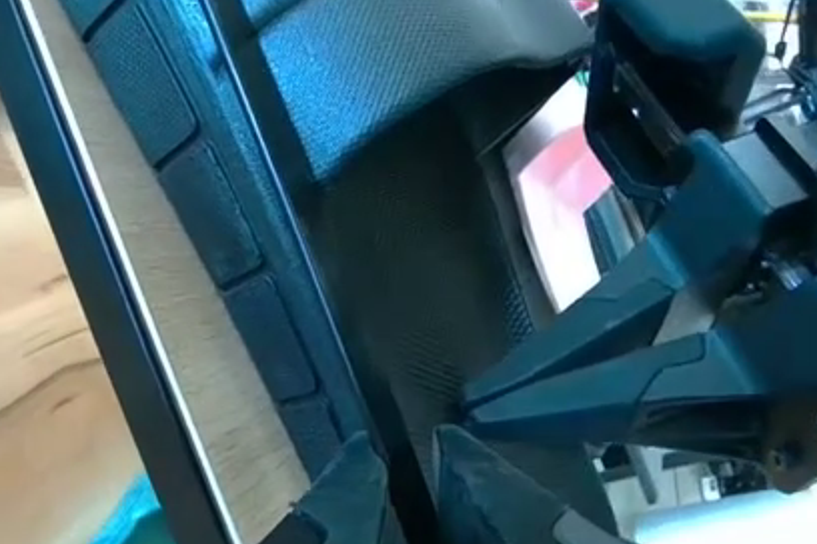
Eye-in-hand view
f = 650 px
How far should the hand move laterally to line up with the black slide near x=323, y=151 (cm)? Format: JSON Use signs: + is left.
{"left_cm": 1.5}
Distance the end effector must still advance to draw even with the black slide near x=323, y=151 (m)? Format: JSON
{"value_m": 0.037}
